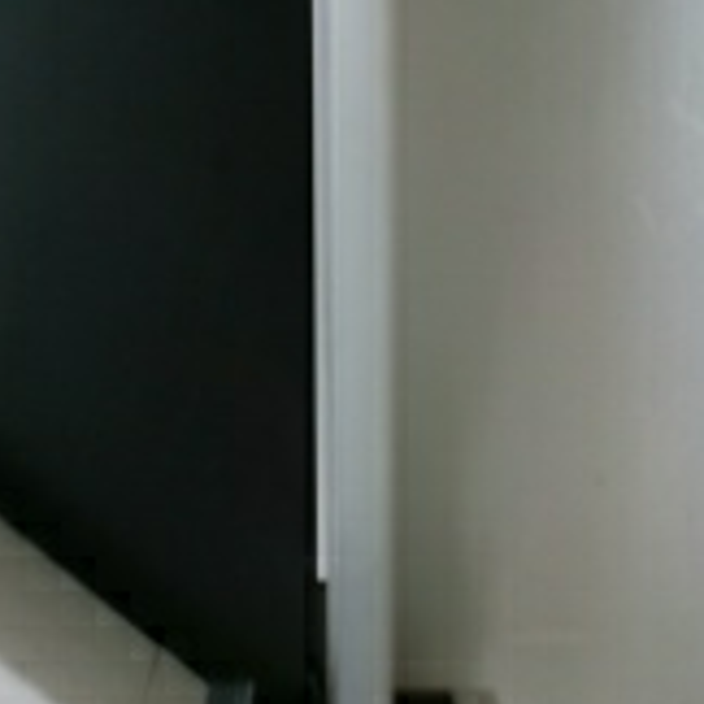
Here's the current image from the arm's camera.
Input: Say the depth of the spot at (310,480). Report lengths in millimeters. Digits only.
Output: 186
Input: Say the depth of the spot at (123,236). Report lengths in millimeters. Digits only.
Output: 173
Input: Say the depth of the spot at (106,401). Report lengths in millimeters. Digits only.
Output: 180
